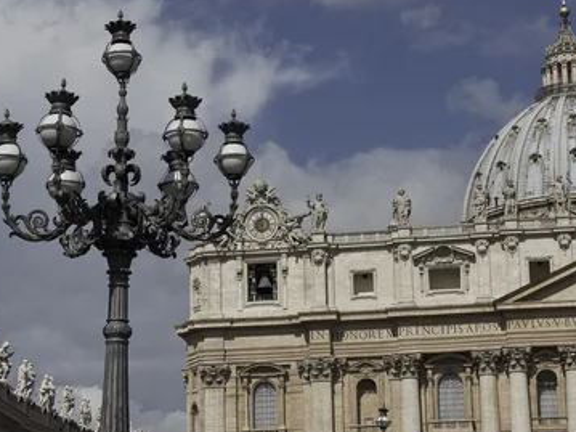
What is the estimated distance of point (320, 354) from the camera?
8021 centimetres

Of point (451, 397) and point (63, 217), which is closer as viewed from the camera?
point (63, 217)

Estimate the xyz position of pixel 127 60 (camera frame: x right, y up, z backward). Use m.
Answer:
(-2.46, 2.39, -21.66)

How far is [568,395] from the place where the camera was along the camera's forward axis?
7718cm

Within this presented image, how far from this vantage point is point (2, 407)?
56.5 meters

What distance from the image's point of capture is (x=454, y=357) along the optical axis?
79519mm

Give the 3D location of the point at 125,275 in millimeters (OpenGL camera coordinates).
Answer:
(-2365, -866, -20704)

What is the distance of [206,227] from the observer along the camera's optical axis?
2222 centimetres

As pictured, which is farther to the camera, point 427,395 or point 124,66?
point 427,395

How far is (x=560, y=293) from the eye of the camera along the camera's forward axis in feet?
258

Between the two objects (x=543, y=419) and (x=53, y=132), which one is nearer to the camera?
(x=53, y=132)

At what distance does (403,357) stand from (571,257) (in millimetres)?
10931

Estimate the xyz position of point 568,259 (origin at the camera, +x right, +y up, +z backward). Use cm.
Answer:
(1566, -241, -7928)

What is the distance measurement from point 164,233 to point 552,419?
196 feet

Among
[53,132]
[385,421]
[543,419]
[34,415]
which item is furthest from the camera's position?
[543,419]

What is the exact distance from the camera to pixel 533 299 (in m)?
78.3

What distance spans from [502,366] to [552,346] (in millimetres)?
2972

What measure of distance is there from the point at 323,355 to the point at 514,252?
40.0 ft

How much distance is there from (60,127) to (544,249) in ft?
203

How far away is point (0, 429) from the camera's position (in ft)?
191

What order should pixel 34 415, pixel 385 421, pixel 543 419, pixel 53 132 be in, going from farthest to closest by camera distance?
pixel 543 419 → pixel 34 415 → pixel 385 421 → pixel 53 132

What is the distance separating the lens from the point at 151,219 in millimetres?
21027

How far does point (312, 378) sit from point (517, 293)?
12.4m
